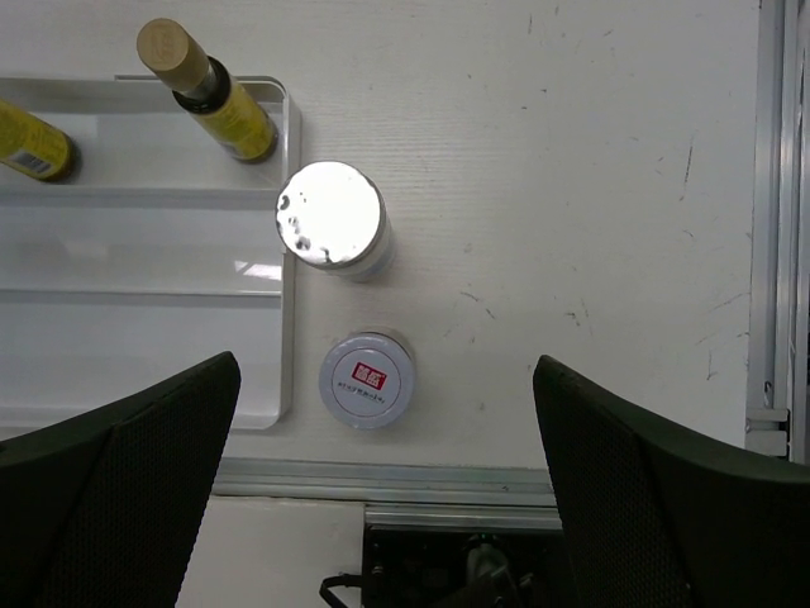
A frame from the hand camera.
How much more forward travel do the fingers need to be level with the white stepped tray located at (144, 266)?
Roughly 20.4cm.

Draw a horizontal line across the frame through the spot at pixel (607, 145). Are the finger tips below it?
Yes.

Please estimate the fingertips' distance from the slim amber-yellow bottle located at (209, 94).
Roughly 23.1cm.

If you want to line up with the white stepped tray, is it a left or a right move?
Left.

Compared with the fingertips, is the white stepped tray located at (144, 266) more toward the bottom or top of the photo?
Top.

